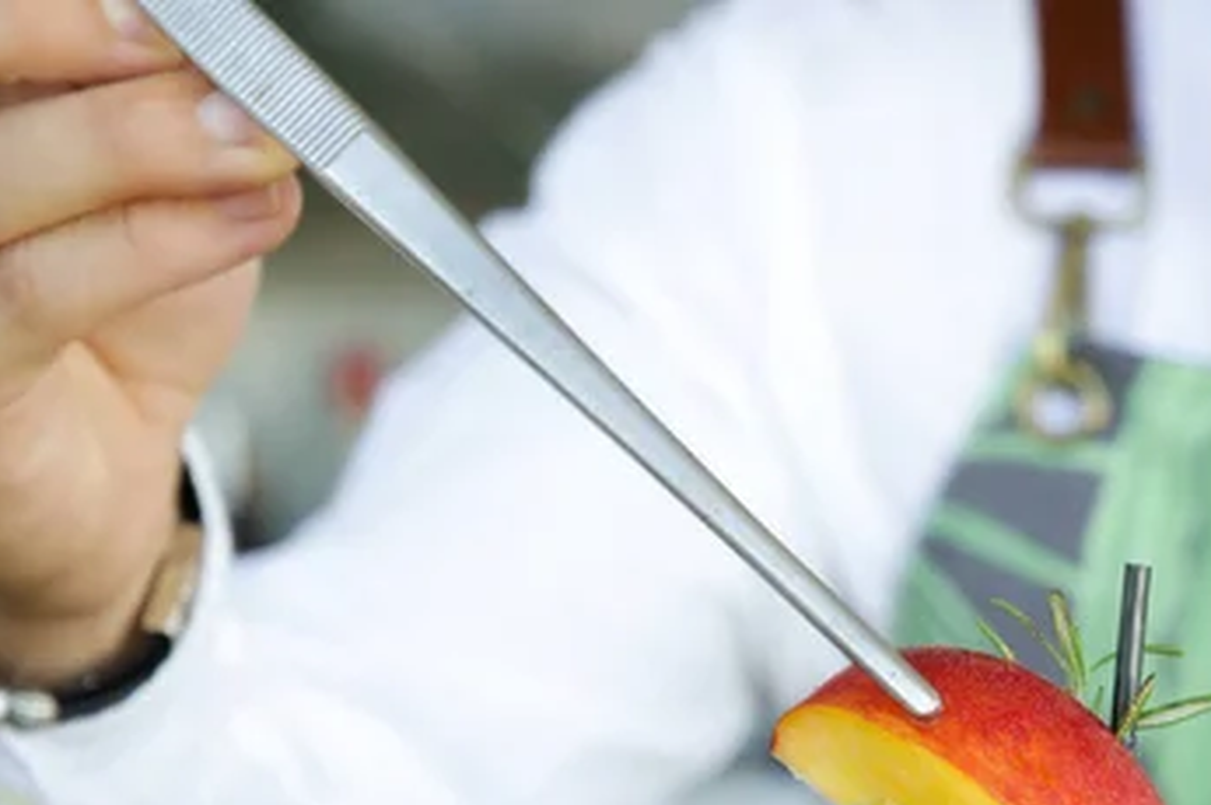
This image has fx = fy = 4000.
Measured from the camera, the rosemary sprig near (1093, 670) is 59.0 cm away.
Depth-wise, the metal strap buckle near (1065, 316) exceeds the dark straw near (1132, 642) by 35.1 cm.
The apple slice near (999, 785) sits 53.9 cm from the camera.
